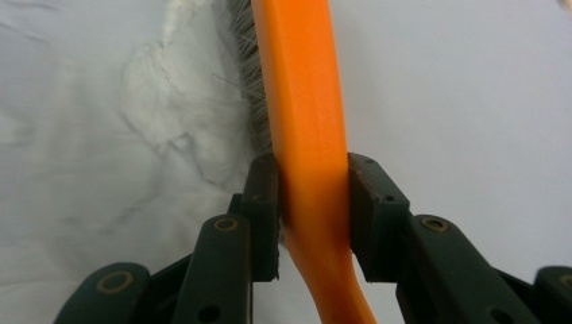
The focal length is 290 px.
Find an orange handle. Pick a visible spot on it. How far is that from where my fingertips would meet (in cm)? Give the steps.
Where the fingertips would meet: pixel (308, 178), depth ≈ 11.2 cm
Orange handle: pixel (306, 101), depth ≈ 8.7 cm
Forward = object depth - fingertip depth = 8.7 - 11.2 = -2.5 cm
Right of the fingertips ≈ -0.3 cm
Down from the fingertips ≈ -2.4 cm
Straight-line distance = √(forward² + right² + down²) = √((-2.5)² + (-0.3)² + (-2.4)²) = 3.5 cm
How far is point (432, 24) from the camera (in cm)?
18.9
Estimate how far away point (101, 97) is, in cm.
14.2
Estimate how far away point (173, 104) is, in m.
0.14
